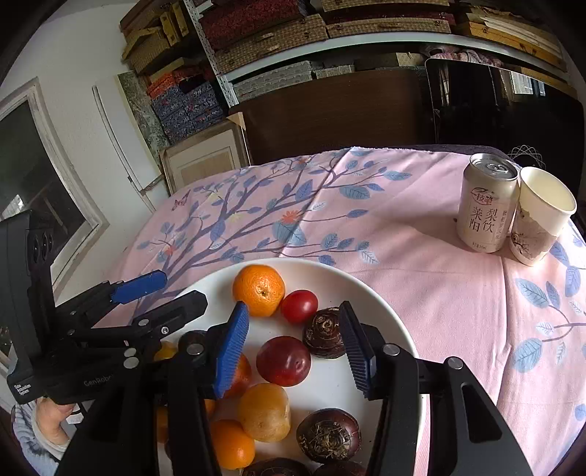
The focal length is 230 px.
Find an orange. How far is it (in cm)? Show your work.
Location: (259, 285)
Opposite edges: (241, 269), (277, 308)
Apparent size = sqrt((277 - 241)**2 + (308 - 269)**2) = 53 px
Physical size ~ 4.5 cm
Distance = focal length * physical size / apparent size = 230 * 4.5 / 53 = 19.5 cm
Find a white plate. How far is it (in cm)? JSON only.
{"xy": [328, 385], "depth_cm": 14.4}
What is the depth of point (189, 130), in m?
1.154
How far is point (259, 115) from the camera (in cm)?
93.0
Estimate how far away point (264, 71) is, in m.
0.823
